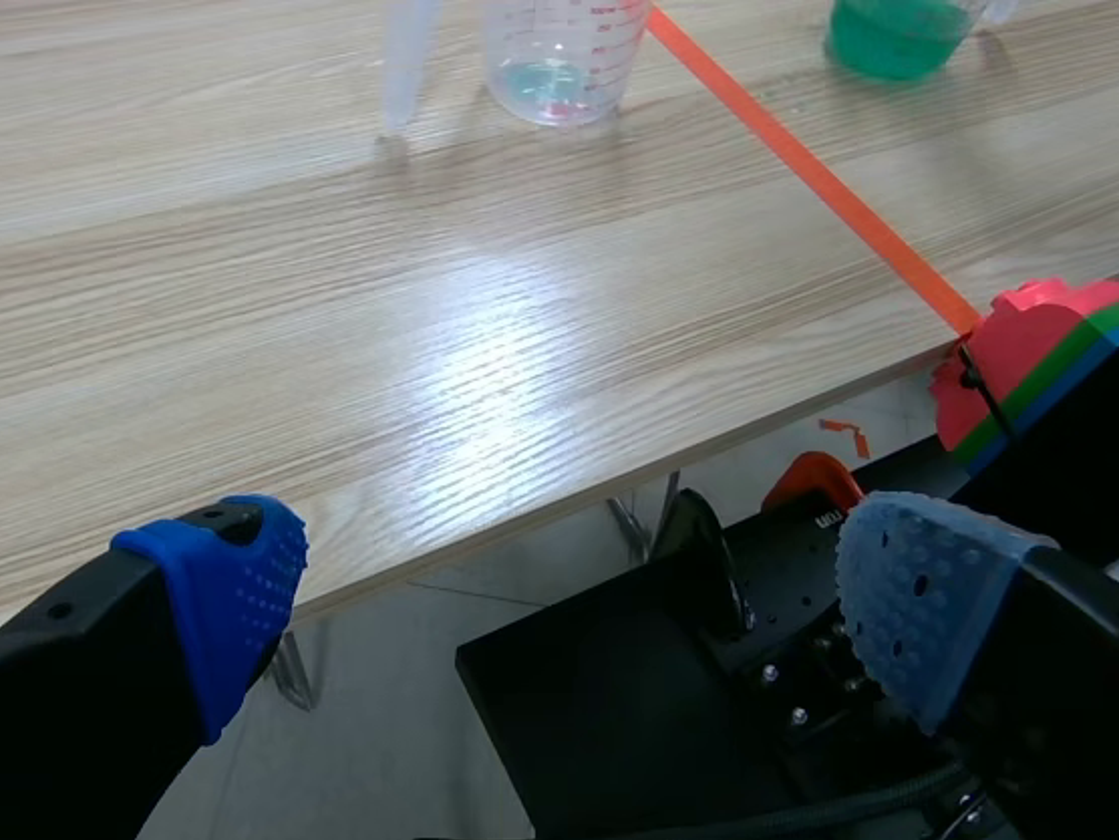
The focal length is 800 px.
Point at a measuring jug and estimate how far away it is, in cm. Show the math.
Position in the image: (558, 55)
Endpoints: (488, 63), (630, 63)
Apparent size = 630 - 488 = 142 px
Real size ~ 7.1 cm
Depth = focal length * real size / apparent size = 800 * 7.1 / 142 = 40.0 cm
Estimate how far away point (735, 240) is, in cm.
37.5
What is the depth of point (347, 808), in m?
0.896
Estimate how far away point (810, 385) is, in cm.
33.3
